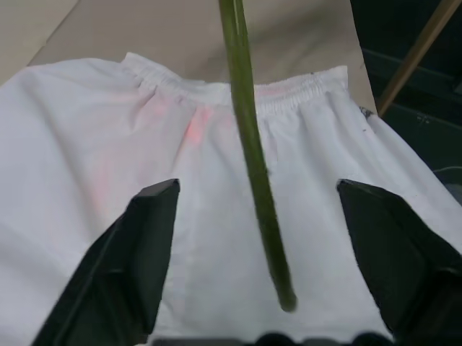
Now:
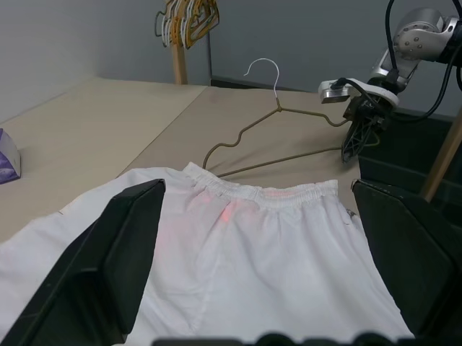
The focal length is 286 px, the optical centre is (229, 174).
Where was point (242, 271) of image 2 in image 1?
[231, 214]
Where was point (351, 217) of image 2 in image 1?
[367, 119]
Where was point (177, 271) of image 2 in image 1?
hidden
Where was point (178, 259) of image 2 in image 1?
hidden
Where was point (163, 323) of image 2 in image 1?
hidden
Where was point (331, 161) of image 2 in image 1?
[322, 40]
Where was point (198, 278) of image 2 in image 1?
hidden
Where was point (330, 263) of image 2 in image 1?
hidden
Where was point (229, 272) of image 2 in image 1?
[214, 218]
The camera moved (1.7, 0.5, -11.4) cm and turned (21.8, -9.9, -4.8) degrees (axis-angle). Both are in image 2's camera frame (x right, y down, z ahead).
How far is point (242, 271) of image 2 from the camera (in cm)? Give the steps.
Match in image 1: (231, 214)
Lens distortion: small
Corrected for the turn = (231, 214) rotated by (-21.8, 9.9, 4.8) degrees = (276, 342)
Parallax in y = 342 − 271 = 71 px
Pixels from centre = 342 − 174 = 168 px
Depth = (focal length × move down − pixels from centre × move ahead) / parallax = (286 × 0.5 − 168 × (-11.4)) / 71 = (143 − (-1915.2)) / 71 = 2058.2 / 71 = 29.0 cm
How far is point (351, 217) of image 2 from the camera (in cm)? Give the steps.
Match in image 1: (367, 119)
Lens distortion: small
Corrected for the turn = (367, 119) rotated by (-21.8, 9.9, 4.8) degrees = (436, 245)
Parallax in x = 436 − 351 = 85 px
Pixels from centre = 436 − 229 = 207 px
Depth = (focal length × move right − pixels from centre × move ahead) / parallax = (286 × 1.7 − 207 × (-11.4)) / 85 = (486.2 − (-2359.8)) / 85 = 2846 / 85 = 33.5 cm
